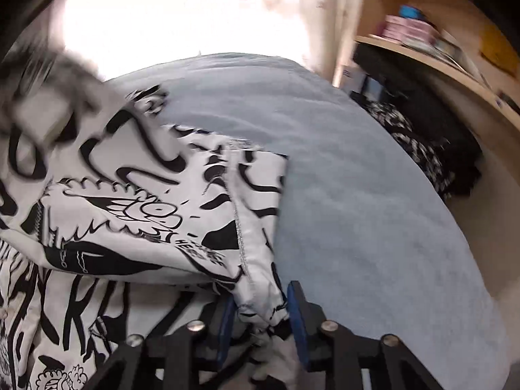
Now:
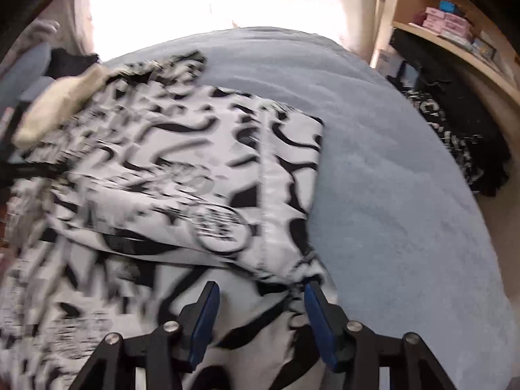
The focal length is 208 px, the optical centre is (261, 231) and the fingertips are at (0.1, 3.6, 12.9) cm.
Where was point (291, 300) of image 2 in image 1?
[254, 348]
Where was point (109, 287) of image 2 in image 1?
[86, 343]
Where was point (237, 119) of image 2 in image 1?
[204, 160]
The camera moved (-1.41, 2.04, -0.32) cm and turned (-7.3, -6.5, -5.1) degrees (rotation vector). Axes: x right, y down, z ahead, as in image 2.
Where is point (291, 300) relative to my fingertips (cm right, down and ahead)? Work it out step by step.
In image 1: (254, 348)
Lens distortion: too large to triangulate
Estimated depth ≈ 13.4 cm
Right of the camera ≈ 2.1 cm
Down from the camera ≈ 4.7 cm
Offset = (right, down, depth) - fingertips = (2.1, 4.7, 13.4) - (0.1, 3.6, 12.9) = (2.0, 1.1, 0.5) cm
If I closed now, would that point be between the fingertips? maybe
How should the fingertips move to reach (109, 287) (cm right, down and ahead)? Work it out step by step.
In image 1: (86, 343)
Lens distortion: too large to triangulate
Estimated depth ≈ 14.2 cm
Right of the camera ≈ -13.4 cm
Down from the camera ≈ 4.9 cm
Offset = (right, down, depth) - fingertips = (-13.4, 4.9, 14.2) - (0.1, 3.6, 12.9) = (-13.5, 1.3, 1.3) cm
If I closed now, would that point be between the fingertips? no
